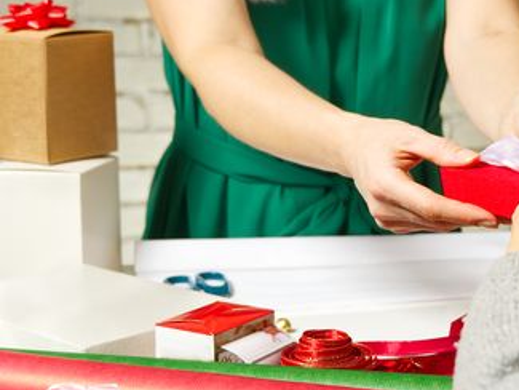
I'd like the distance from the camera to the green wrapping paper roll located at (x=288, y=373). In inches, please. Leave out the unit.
55.9
